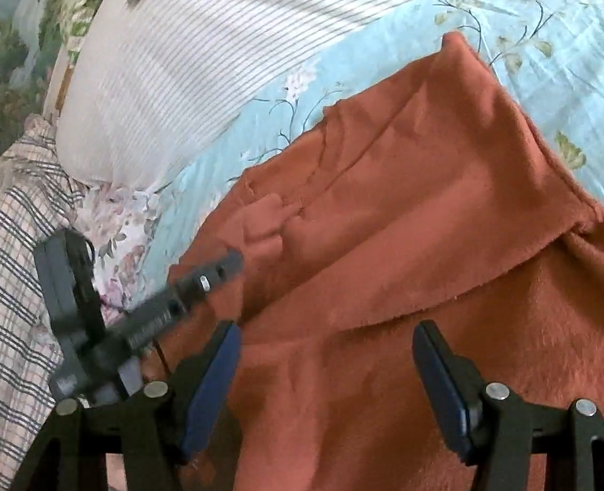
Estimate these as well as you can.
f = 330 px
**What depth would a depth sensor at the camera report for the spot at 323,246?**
around 25.4 cm

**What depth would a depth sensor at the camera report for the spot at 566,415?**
around 5.7 cm

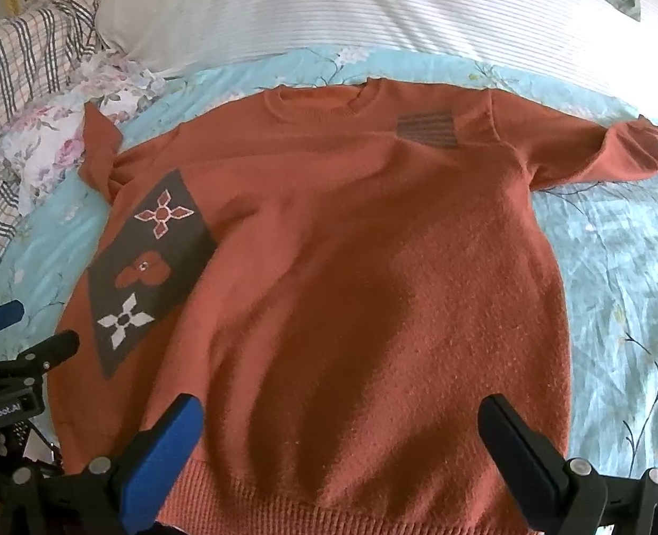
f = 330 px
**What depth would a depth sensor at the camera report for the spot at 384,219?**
around 24.4 cm

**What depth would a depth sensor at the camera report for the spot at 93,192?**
around 43.0 cm

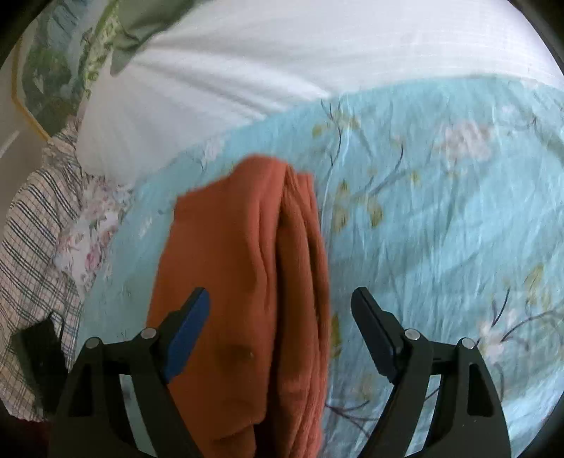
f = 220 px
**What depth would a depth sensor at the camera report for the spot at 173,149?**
around 43.3 cm

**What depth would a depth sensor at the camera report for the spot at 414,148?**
around 15.8 cm

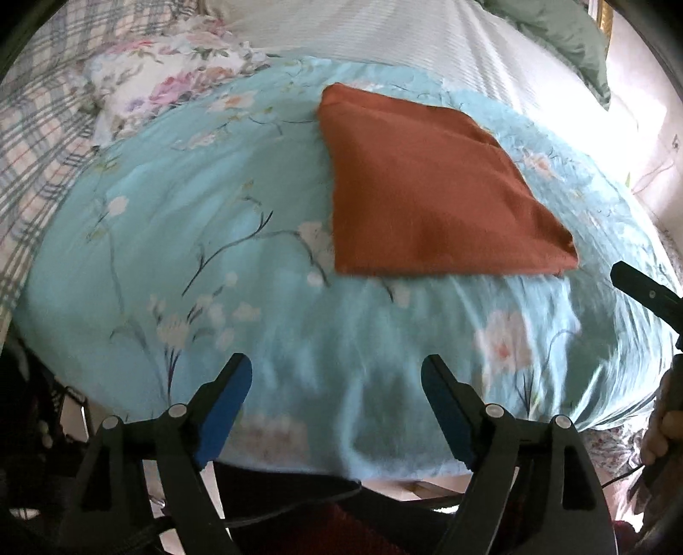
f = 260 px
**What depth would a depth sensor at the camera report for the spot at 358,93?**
around 29.1 cm

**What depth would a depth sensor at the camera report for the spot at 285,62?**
around 42.5 cm

